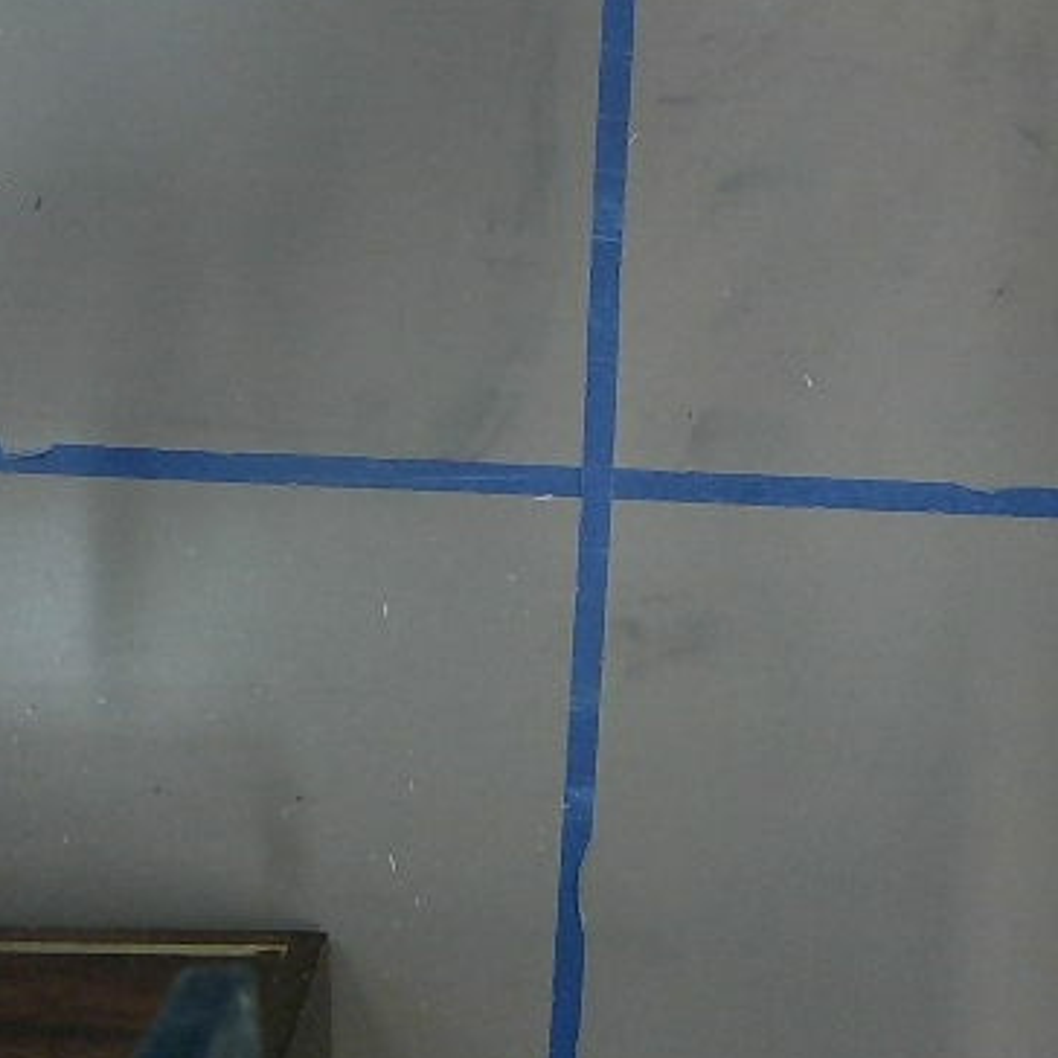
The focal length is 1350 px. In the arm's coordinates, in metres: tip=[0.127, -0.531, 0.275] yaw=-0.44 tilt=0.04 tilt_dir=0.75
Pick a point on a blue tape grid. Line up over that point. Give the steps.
Blue tape grid: at (608, 486)
Where the gripper would land: (590, 621)
Error right in the image ≈ 0.007 m
Error up in the image ≈ 0.044 m
Image right, in the arm's axes = (cos(yaw), sin(yaw)) = (cos(-0.44), sin(-0.44)) = (0.905, -0.426)
Image up, in the arm's axes = (-sin(yaw), cos(yaw)) = (0.426, 0.905)
Move = error right × image right + error up × image up = 0.007 × (0.905, -0.426) + 0.044 × (0.426, 0.905) = (0.025, 0.037) m
Target = tip + move = (0.127, -0.531) + (0.025, 0.037) = (0.152, -0.494) m
Length of the move = √(0.025² + 0.037²) = 0.045 m
Lined up to begin with (within 0.02 m)? 0.045 ≥ 0.02, so no
